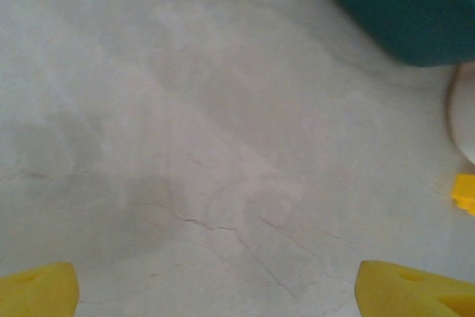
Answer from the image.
Determine how far the end effector tips are from the loose yellow lego at (464,194).
a) 159 mm
b) 234 mm
b)
